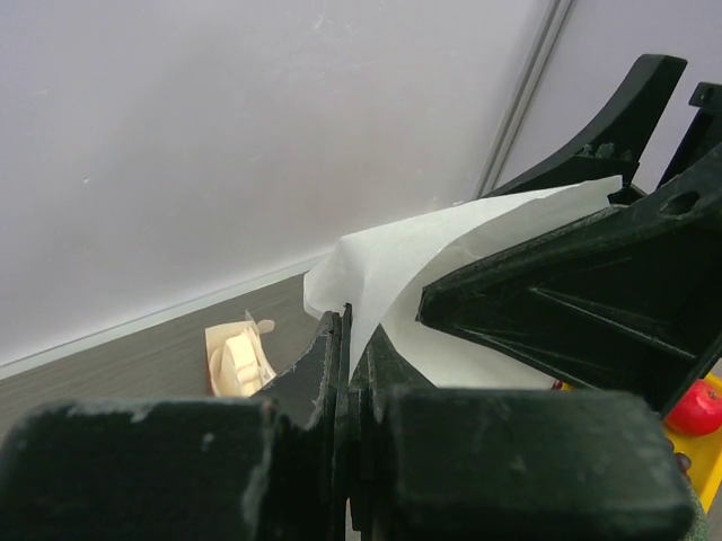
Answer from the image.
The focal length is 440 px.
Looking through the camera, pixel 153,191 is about fifty-four centimetres away.
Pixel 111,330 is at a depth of sixty-three centimetres.
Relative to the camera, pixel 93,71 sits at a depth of forty-two centimetres.
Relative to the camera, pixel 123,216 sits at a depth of fifty-four centimetres.
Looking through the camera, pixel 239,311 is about sixty-eight centimetres away.
